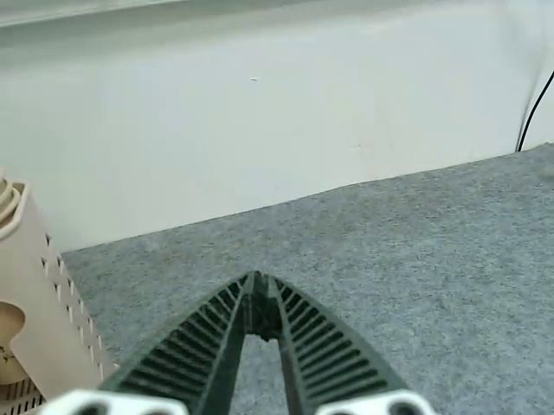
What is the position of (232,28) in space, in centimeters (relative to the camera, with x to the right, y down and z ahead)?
(-5.6, -18.6, 40.5)

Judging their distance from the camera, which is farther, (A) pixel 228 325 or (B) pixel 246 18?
(B) pixel 246 18

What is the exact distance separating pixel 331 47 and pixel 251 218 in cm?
21.6

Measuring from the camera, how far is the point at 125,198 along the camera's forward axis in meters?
0.457

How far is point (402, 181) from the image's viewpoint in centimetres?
50.5

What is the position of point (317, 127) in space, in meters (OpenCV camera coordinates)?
(0.037, -0.097, 0.471)

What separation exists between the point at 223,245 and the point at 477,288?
25.3 centimetres

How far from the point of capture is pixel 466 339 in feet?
0.912

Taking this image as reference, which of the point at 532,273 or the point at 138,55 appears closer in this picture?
the point at 532,273

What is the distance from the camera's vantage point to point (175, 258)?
0.422 metres

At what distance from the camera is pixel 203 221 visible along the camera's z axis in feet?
1.597

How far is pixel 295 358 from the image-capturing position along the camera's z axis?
0.090m

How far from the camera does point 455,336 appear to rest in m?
0.282

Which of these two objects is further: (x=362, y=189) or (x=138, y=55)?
(x=362, y=189)

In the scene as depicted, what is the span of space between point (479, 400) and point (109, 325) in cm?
29.3

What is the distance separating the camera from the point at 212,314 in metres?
0.106

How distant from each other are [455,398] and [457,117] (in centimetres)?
37.2

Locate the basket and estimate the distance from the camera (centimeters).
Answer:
(43, 294), 19.4 centimeters
